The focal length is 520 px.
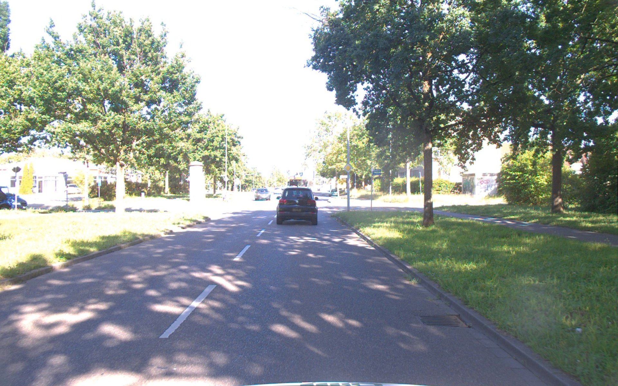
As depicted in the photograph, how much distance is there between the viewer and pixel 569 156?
26.2 meters

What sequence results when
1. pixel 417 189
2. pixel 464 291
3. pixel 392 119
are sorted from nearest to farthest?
1. pixel 464 291
2. pixel 392 119
3. pixel 417 189

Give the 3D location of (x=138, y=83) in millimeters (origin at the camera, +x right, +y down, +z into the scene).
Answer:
(-9114, -5255, 27011)

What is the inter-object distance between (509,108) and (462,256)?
41.1 ft

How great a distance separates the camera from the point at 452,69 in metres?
19.3

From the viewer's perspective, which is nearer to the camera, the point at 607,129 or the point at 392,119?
the point at 392,119

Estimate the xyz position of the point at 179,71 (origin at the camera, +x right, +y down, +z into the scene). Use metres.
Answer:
(-6.93, -5.83, 26.83)

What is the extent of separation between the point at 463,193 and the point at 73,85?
49572mm

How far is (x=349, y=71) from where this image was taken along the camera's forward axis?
17.7 m

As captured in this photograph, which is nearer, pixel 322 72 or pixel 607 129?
pixel 322 72

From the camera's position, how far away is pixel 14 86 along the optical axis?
2984 cm

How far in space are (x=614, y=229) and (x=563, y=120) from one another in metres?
6.36

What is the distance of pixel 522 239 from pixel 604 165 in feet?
53.6

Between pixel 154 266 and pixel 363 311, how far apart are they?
18.7 ft

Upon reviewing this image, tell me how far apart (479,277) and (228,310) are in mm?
3771

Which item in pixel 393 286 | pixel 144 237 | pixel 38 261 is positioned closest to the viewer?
pixel 393 286

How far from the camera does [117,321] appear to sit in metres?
6.23

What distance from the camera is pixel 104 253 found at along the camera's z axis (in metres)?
13.1

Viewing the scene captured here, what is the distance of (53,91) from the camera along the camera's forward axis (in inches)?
966

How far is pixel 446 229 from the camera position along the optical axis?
17.8 meters

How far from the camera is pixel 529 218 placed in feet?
74.0

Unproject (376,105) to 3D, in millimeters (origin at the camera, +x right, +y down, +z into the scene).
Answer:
(2239, -2914, 18788)
